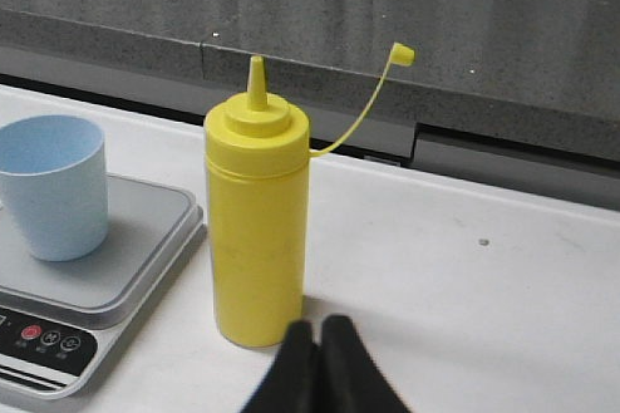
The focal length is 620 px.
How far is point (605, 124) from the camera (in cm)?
53.0
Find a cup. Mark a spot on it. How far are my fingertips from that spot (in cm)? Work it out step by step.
Where the fingertips would meet: at (334, 367), depth ≈ 11.7 cm
Cup: at (42, 161), depth ≈ 43.0 cm
Forward = object depth − fingertip depth = 43.0 − 11.7 = 31.3 cm
Right of the fingertips ≈ -19.4 cm
Down from the fingertips ≈ -5.7 cm
Total distance = √(forward² + right² + down²) = √(31.3² + (-19.4)² + (-5.7)²) = 37.3 cm
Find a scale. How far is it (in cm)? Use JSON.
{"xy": [14, 321], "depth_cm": 41.0}
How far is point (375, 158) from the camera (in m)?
0.641
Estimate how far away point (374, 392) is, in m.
0.087
